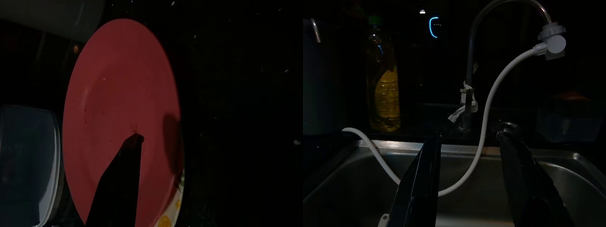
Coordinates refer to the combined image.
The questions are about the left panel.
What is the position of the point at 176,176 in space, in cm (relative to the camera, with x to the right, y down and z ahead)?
(1.5, 4.0, 12.1)

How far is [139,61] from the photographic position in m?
0.17

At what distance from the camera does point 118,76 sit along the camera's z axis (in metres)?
0.20

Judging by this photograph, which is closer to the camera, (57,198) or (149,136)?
(149,136)

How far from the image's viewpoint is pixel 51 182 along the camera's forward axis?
326 millimetres

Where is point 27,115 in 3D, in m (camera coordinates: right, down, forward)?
(-0.223, 0.004, 0.340)

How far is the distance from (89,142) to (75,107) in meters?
0.05

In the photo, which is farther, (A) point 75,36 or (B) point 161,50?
(A) point 75,36

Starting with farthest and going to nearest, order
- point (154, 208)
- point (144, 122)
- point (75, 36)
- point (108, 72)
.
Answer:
point (75, 36) > point (108, 72) > point (144, 122) > point (154, 208)

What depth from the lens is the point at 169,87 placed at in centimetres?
13.7

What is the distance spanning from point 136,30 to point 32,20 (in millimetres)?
194

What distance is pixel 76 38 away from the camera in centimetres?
31.2

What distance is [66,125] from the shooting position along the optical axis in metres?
0.28

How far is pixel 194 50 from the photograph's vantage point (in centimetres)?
15.0

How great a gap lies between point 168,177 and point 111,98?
4.42 inches

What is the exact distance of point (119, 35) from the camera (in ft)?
0.60

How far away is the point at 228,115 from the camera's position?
0.397ft

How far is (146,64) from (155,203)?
0.349 feet

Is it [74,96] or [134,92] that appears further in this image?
[74,96]

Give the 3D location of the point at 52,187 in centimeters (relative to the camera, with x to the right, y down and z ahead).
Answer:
(-17.1, 12.6, 32.5)

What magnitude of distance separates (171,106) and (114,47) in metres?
0.10

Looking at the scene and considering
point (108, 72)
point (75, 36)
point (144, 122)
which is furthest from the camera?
point (75, 36)

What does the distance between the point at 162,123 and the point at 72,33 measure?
0.818ft
